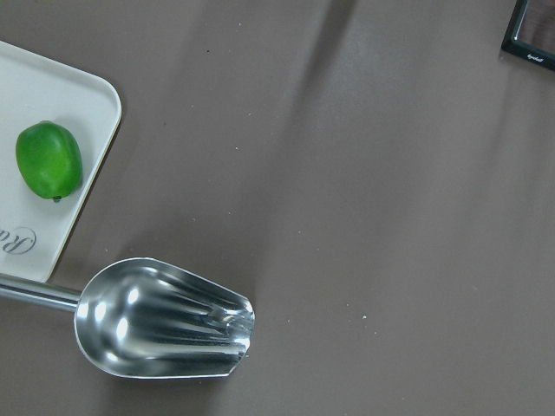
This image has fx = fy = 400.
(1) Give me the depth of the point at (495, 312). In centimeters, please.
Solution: around 38.1 cm
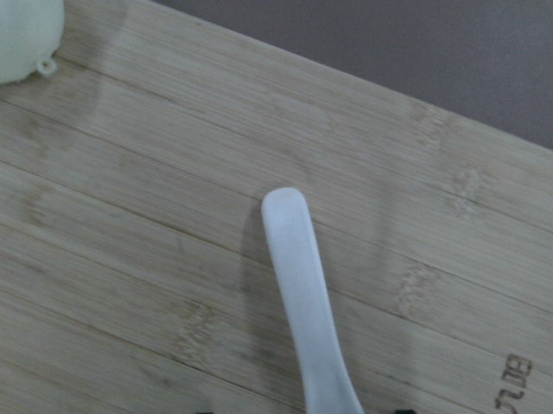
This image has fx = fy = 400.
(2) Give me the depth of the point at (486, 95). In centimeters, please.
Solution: around 17.7 cm
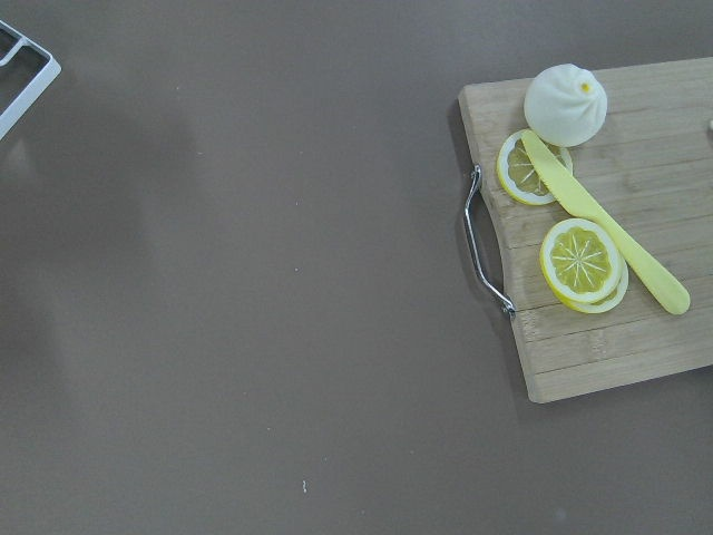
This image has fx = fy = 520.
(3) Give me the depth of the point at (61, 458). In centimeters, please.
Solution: around 31.9 cm
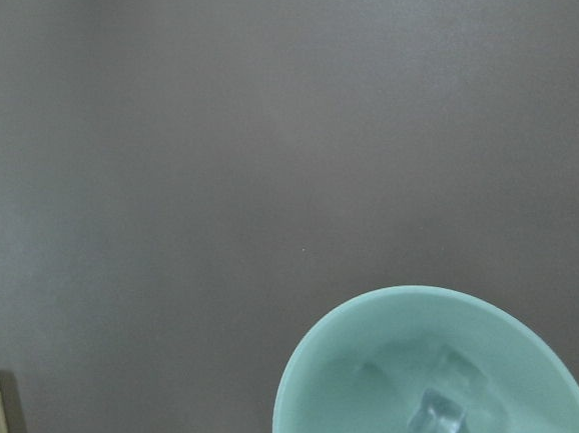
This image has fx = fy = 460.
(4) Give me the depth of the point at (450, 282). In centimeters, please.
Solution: around 24.9 cm
